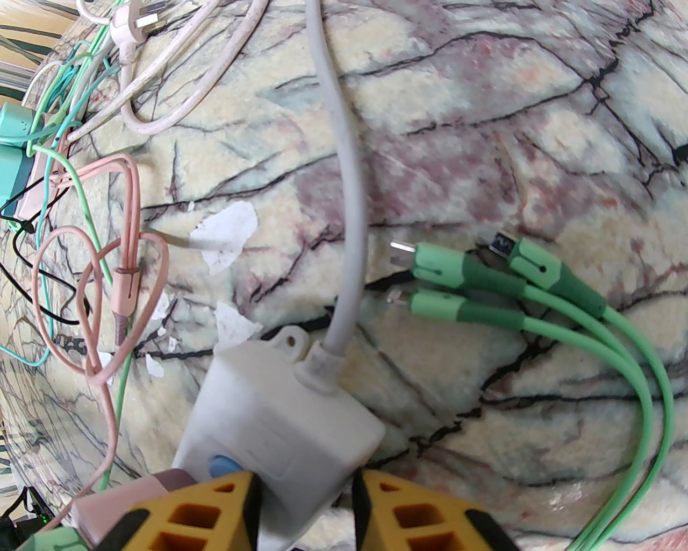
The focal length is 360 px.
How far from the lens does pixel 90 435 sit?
201 millimetres

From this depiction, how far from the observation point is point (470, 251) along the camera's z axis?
0.307 feet

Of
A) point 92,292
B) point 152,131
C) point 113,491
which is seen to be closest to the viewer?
point 113,491

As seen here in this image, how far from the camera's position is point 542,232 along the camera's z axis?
0.083 metres

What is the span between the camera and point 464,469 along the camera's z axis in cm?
9.0

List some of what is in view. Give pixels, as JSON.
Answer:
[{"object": "pink cable", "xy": [126, 269]}]

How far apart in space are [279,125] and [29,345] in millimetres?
334

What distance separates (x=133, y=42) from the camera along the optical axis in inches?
6.90

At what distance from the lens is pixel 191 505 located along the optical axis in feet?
0.209

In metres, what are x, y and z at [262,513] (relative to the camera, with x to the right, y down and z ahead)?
(-0.014, 0.069, 0.089)

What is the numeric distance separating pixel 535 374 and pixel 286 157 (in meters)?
0.108

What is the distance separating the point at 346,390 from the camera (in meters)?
0.110

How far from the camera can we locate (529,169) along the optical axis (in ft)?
0.278

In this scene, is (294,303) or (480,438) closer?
(480,438)

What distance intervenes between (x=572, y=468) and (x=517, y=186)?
0.284 ft

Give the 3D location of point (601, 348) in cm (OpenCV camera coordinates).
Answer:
(7.9, 1.9, 7.0)

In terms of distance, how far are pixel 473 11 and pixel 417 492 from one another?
0.150 m

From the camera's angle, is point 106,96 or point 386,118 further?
point 106,96
